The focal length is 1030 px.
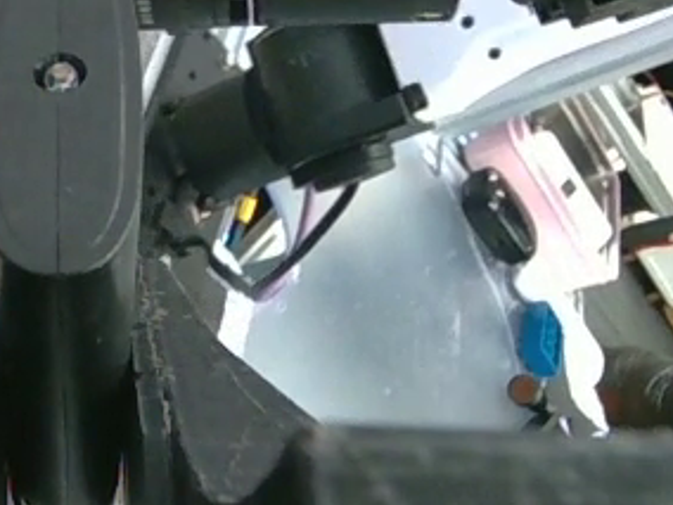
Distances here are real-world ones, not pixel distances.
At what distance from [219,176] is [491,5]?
169 millimetres

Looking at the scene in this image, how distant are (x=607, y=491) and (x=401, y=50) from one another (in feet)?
1.518

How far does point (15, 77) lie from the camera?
81 mm

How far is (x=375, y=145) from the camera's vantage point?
507 millimetres

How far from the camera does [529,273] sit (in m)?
0.968

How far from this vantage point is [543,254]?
3.189 feet

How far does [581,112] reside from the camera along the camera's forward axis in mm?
1093

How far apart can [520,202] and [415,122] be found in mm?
472

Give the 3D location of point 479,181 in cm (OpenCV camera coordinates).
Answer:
(11.5, -6.2, 91.8)

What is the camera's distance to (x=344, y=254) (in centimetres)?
72.2

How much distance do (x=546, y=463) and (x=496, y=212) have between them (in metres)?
0.887

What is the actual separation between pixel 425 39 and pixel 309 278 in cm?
22.7

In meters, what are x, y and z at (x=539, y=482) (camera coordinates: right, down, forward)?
(0.006, 0.007, 0.037)

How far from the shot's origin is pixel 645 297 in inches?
164.32

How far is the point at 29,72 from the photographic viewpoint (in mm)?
81

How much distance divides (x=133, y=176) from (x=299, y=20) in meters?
0.184

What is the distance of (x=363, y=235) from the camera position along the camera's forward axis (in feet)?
2.469

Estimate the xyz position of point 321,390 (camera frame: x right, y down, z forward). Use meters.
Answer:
(-0.012, 0.082, 0.645)
